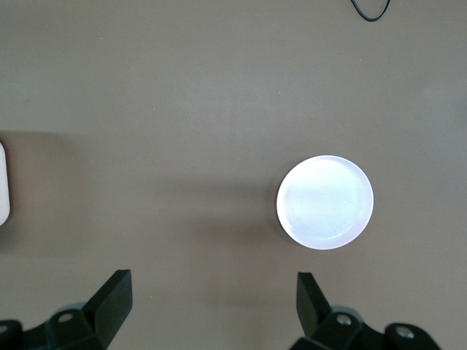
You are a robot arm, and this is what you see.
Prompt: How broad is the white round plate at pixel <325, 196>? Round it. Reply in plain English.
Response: Just about 19 cm.

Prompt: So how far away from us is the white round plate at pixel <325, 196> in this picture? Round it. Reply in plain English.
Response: Depth: 55 cm.

